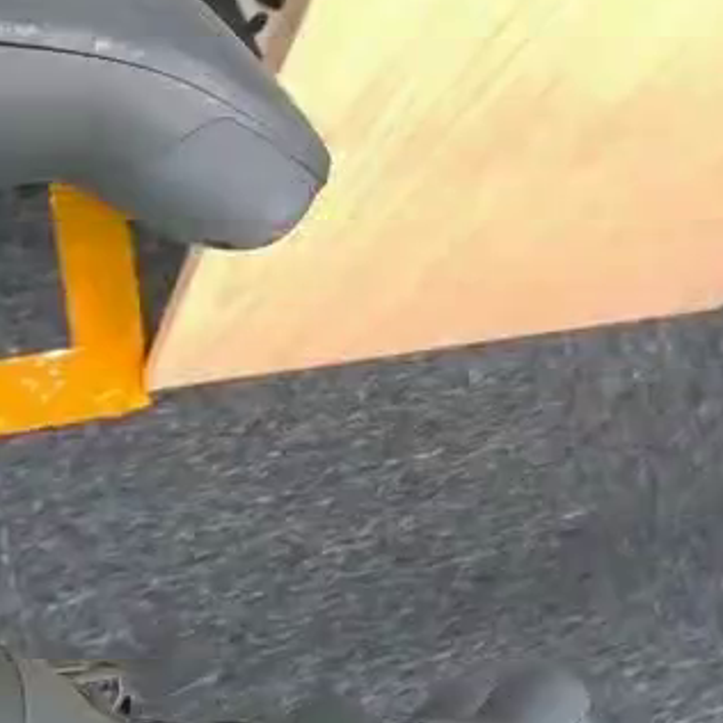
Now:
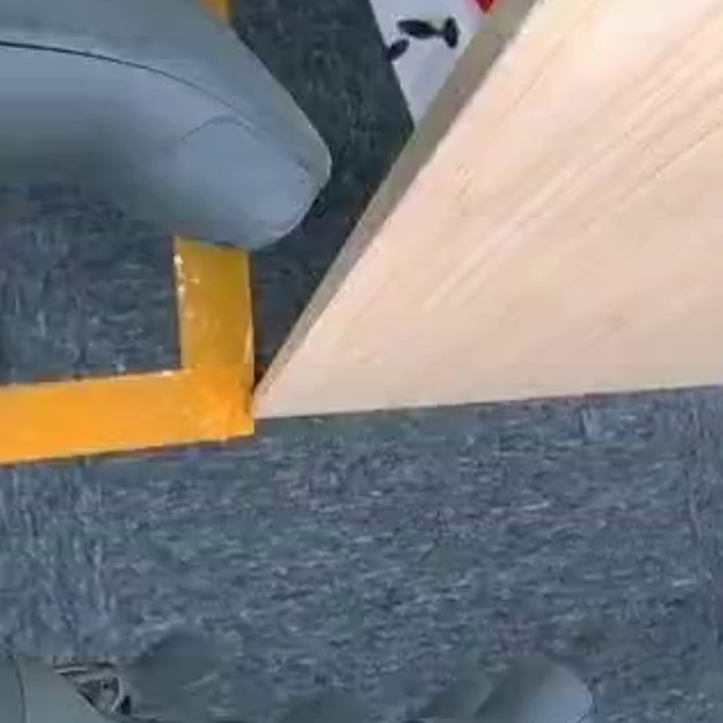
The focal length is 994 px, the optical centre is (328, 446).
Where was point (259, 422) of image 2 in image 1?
[153, 394]
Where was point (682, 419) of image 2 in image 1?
[559, 361]
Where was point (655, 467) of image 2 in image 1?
[538, 409]
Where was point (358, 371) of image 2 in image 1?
[242, 337]
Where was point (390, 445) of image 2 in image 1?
[284, 406]
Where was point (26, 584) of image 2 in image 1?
out of view
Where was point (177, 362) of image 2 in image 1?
[67, 341]
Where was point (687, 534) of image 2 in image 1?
[573, 469]
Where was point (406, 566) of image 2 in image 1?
[308, 521]
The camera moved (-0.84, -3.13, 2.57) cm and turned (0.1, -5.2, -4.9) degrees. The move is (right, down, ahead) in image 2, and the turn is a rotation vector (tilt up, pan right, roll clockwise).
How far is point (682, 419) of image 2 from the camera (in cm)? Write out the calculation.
Match in image 1: (559, 361)
Lens distortion: small
With the camera's turn undone = (559, 361) rotated by (-0.1, 5.2, 4.9) degrees = (663, 385)
Parallax in y = 385 - 419 = -34 px
Pixels from centre = 385 - 446 = -61 px
Depth = (focal length × move down - pixels from centre × move ahead) / parallax = (994 × (-3.13) - (-61) × 2.57) / (-34) = (-3111.22 - (-156.77)) / (-34) = -2954.45 / (-34) = 86.9 cm
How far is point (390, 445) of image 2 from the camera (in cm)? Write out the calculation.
Match in image 1: (284, 406)
Lens distortion: small
With the camera's turn undone = (284, 406) rotated by (-0.1, 5.2, 4.9) degrees = (378, 408)
Parallax in y = 408 - 445 = -37 px
Pixels from centre = 408 - 446 = -38 px
Depth = (focal length × move down - pixels from centre × move ahead) / parallax = (994 × (-3.13) - (-38) × 2.57) / (-37) = (-3111.22 - (-97.66)) / (-37) = -3013.56 / (-37) = 81.4 cm
